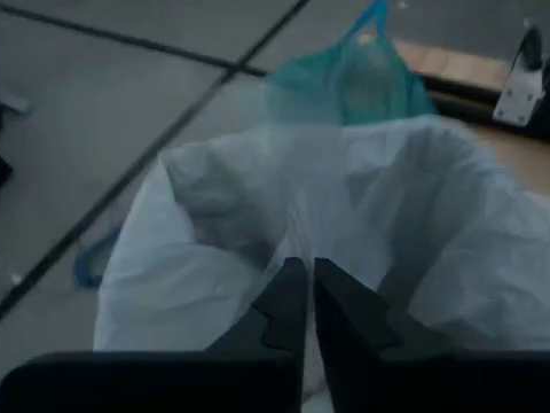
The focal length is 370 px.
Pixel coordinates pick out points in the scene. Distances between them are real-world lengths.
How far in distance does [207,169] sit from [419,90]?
1.522 feet

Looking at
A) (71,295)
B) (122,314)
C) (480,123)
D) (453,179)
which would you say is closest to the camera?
(122,314)

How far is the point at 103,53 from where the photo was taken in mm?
2347

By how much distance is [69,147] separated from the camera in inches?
73.54

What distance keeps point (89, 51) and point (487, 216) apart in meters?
2.738

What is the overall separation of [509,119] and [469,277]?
485 millimetres

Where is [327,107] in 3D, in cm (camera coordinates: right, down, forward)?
(7.9, -14.9, 56.0)

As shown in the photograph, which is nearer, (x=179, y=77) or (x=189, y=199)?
(x=189, y=199)

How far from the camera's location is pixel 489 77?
25.85 inches

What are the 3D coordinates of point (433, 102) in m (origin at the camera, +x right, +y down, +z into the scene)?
(0.274, -0.179, 0.638)

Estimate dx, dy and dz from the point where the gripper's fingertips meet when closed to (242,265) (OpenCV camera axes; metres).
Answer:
(-0.035, 0.023, 0.162)

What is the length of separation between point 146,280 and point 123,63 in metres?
2.384

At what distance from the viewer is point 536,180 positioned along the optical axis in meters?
0.529

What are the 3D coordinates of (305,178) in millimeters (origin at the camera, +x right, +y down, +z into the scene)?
(20, -19, 248)

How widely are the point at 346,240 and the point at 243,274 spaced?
78mm

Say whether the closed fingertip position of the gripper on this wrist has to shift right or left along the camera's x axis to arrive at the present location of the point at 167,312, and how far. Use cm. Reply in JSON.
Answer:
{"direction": "left", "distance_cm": 7.2}

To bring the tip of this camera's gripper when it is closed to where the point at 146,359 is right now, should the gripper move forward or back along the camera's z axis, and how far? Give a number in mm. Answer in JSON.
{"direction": "back", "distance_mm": 74}

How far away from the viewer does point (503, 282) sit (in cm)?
19.0

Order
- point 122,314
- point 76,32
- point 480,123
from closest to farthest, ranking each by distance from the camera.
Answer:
point 122,314, point 480,123, point 76,32

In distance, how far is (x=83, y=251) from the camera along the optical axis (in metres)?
1.479

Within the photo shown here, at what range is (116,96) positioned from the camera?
2058 millimetres

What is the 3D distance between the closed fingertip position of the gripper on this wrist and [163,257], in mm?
128

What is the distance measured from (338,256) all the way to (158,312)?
121 millimetres

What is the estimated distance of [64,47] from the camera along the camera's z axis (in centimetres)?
245.8

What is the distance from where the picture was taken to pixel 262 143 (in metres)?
0.243

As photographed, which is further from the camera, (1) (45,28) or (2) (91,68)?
(1) (45,28)

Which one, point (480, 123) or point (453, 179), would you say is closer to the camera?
point (453, 179)
